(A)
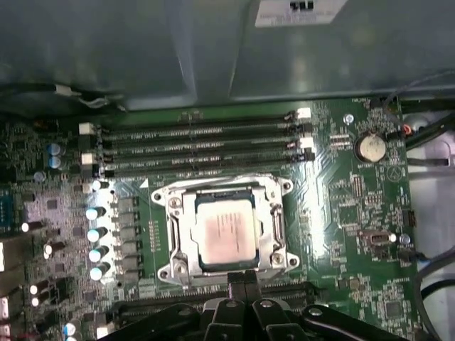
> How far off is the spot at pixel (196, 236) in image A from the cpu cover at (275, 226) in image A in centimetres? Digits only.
5.7
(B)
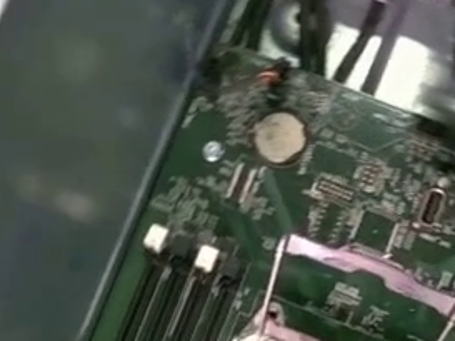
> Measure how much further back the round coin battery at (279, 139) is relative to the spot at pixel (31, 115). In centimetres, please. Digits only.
9.8
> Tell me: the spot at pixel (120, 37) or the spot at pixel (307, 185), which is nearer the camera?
spot at pixel (120, 37)
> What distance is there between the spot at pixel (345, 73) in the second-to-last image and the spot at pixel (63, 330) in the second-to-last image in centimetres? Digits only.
24.6
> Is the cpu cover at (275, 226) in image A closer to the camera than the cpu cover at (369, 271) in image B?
Yep
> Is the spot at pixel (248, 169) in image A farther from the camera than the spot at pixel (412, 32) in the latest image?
Nope
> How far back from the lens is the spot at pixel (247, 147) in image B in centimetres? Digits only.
27.0
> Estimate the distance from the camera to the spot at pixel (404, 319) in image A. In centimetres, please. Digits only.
21.1
